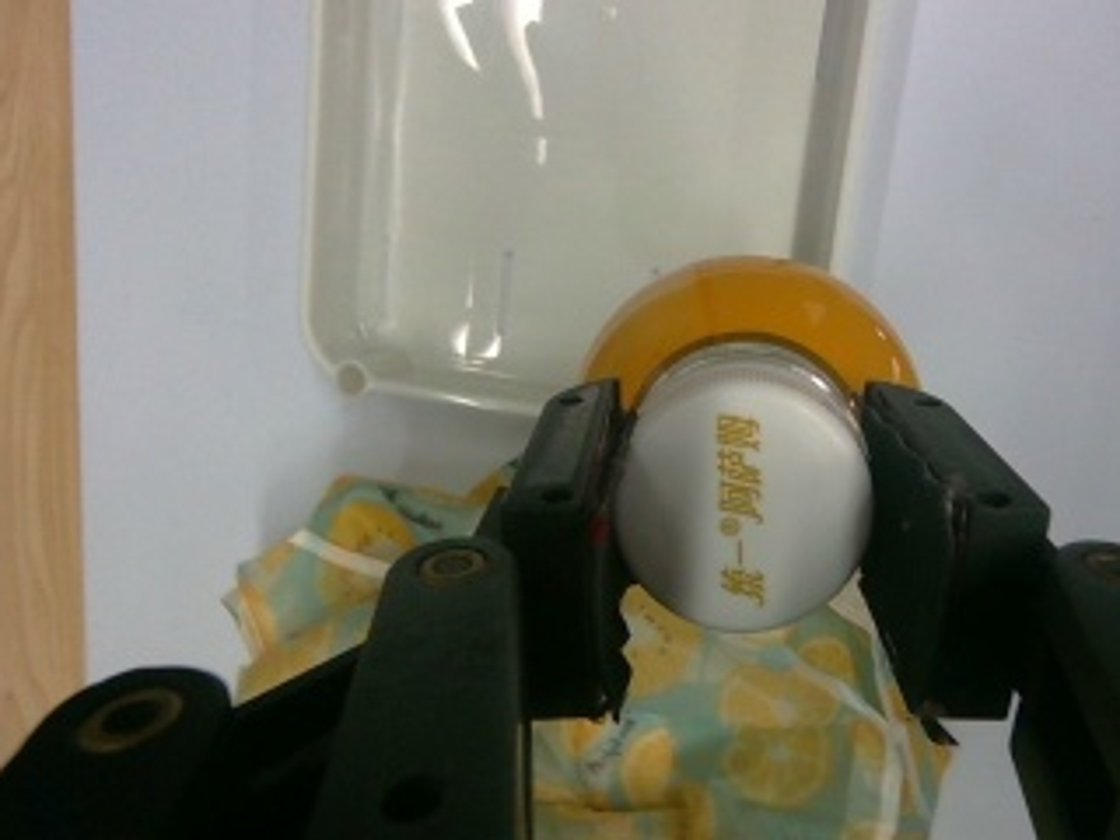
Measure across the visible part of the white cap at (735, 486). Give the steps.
Physical size ≈ 3.0 cm
Edge pixels: (621, 486), (869, 486)
Size in the image = 869 − 621 = 248 px
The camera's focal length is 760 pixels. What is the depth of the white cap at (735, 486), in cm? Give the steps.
Distance = focal length × physical size ÷ size in the image = 760 × 3.0 ÷ 248 = 9.2 cm
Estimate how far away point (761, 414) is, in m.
0.089
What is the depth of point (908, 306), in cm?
31.0
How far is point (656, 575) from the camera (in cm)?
9.4
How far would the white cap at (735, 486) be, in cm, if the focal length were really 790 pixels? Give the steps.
Distance = focal length × physical size ÷ size in the image = 790 × 3.0 ÷ 248 = 9.6 cm
